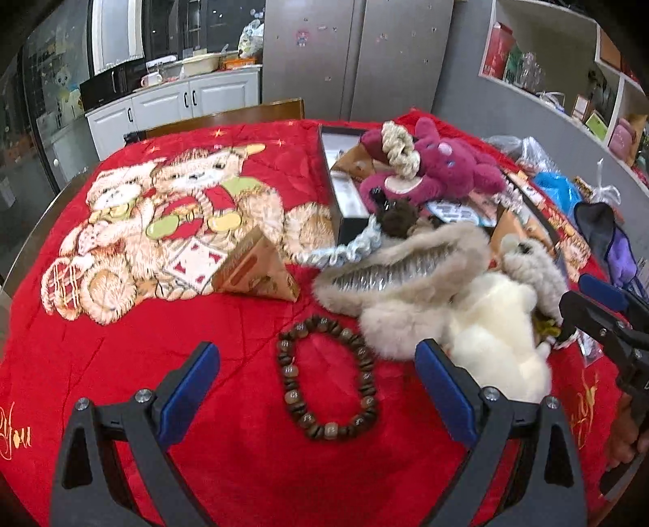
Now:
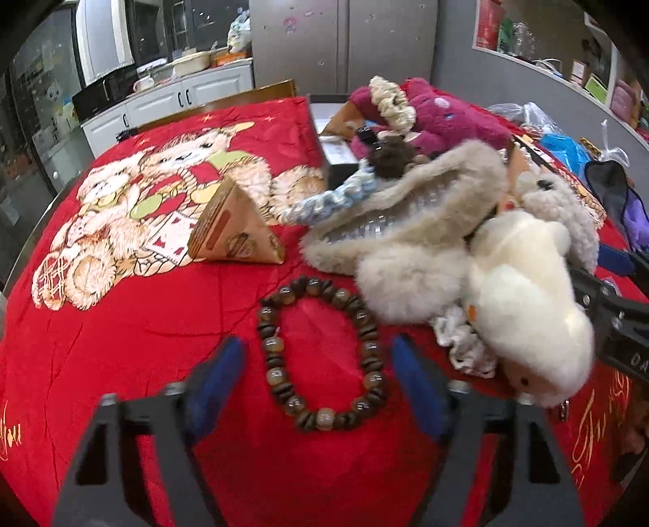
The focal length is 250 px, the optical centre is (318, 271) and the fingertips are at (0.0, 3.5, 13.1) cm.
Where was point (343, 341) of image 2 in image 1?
[345, 370]
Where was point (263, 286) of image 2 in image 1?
[279, 320]
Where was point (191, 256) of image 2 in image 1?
[214, 287]
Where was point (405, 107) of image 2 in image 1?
[411, 154]
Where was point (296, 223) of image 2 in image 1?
[310, 267]
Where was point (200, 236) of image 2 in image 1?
[225, 272]
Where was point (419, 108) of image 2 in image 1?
[424, 153]
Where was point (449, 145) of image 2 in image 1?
[447, 189]
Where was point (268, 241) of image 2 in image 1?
[286, 282]
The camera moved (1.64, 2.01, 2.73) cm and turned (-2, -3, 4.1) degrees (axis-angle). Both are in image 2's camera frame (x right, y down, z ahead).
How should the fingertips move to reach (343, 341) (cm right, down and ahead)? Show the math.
Same point in image 1: (345, 370)
Lens distortion: small
Corrected for the turn = (345, 370) rotated by (2, 3, -4.1) degrees = (365, 358)
Shift in x = 365 - 343 = 22 px
Pixels from centre = 365 - 318 = 47 px
Depth = (focal length * move right - pixels from centre * move ahead) / shift = (250 * 1.64 - 47 * 2.73) / 22 = (410 - 128.31) / 22 = 281.69 / 22 = 12.8 cm
Right of the camera = (x - centre x) * depth / focal length = (343 - 318) * 12.8 / 250 = 1.3 cm
Down from the camera = (y - centre y) * depth / focal length = (341 - 271) * 12.8 / 250 = 3.6 cm
Offset = (right, down, depth) - fingertips = (1.3, 3.6, 12.8) - (0.0, 3.5, 13.1) = (1.3, 0.1, -0.3) cm
Between the fingers? yes
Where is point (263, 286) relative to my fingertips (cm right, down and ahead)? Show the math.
Same point in image 1: (279, 320)
Lens distortion: small
Corrected for the turn = (279, 320) rotated by (2, 3, -4.1) degrees = (296, 313)
Shift in x = 296 - 263 = 33 px
Pixels from centre = 296 - 318 = -22 px
Depth = (focal length * move right - pixels from centre * move ahead) / shift = (250 * 1.64 - (-22) * 2.73) / 33 = (410 - (-60.06)) / 33 = 470.06 / 33 = 14.2 cm
Right of the camera = (x - centre x) * depth / focal length = (263 - 318) * 14.2 / 250 = -3.1 cm
Down from the camera = (y - centre y) * depth / focal length = (286 - 271) * 14.2 / 250 = 0.9 cm
Offset = (right, down, depth) - fingertips = (-3.1, 0.9, 14.2) - (0.0, 3.5, 13.1) = (-3.1, -2.6, 1.1) cm
Between the fingers? no
